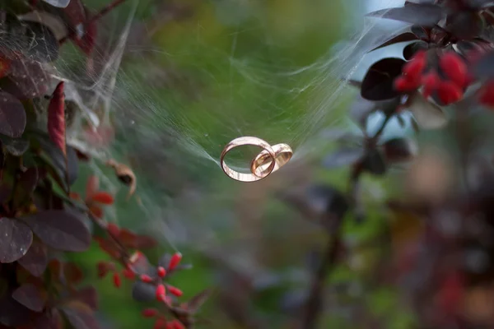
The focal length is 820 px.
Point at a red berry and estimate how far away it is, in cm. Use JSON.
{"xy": [454, 68], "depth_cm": 27.4}
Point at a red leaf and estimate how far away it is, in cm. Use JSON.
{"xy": [57, 118], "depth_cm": 32.1}
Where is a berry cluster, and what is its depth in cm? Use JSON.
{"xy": [435, 77], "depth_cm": 27.9}
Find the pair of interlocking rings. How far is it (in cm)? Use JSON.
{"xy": [259, 160], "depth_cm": 31.0}
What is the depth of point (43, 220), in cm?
32.4
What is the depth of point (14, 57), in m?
0.331
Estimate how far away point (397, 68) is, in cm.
32.9
